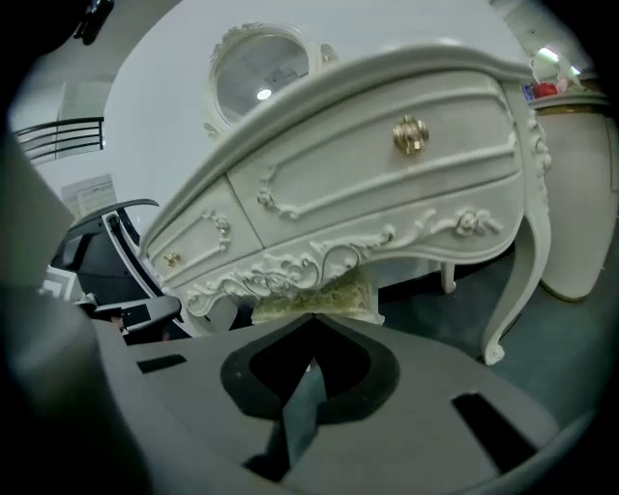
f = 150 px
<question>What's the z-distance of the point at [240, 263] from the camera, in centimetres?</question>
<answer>21.9 cm</answer>
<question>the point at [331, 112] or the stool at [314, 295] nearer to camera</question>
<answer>the point at [331, 112]</answer>
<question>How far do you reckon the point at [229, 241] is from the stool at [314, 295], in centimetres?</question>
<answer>22.6 cm</answer>
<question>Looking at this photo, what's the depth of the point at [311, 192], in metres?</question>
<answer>0.153 m</answer>
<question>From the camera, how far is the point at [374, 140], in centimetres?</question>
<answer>11.2 cm</answer>
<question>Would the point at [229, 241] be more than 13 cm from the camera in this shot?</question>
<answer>yes</answer>
